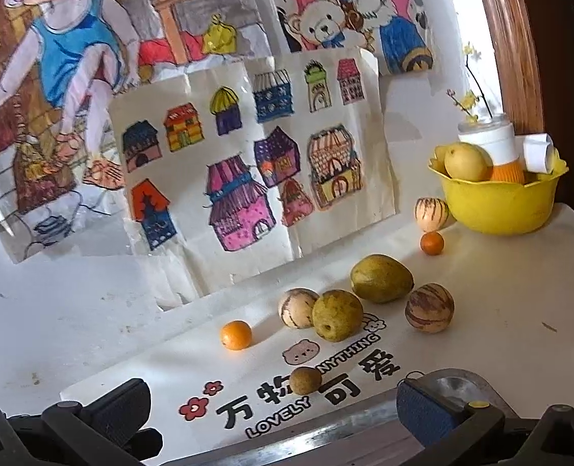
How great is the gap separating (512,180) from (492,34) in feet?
0.854

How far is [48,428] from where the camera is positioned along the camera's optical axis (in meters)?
0.066

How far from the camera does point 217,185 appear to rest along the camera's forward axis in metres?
0.443

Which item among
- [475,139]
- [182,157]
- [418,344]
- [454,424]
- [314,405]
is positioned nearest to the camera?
[454,424]

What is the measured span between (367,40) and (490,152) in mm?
227

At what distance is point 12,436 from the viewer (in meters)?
0.056

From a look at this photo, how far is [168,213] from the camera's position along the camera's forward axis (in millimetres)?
427

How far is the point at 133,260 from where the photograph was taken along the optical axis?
42.5 centimetres

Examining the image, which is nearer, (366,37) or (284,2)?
(284,2)

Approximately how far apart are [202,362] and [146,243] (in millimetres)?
153

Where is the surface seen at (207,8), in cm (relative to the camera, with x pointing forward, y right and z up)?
(38.2, -8.7, 26.4)

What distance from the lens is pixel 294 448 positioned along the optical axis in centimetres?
26.7

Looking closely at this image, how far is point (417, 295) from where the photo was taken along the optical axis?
1.166 ft

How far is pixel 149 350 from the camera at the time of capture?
443 mm

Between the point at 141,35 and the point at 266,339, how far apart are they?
375 millimetres

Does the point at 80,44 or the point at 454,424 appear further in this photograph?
the point at 80,44

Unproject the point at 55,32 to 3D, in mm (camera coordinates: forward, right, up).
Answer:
(311, -238, 225)

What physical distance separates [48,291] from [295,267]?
1.053ft

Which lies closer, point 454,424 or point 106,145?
point 454,424

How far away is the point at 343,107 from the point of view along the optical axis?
0.491m

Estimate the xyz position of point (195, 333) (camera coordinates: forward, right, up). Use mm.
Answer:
(458, -115, -125)

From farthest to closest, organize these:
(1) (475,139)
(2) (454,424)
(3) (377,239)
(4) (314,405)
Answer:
1. (3) (377,239)
2. (1) (475,139)
3. (4) (314,405)
4. (2) (454,424)

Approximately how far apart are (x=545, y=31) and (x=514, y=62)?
0.093 meters
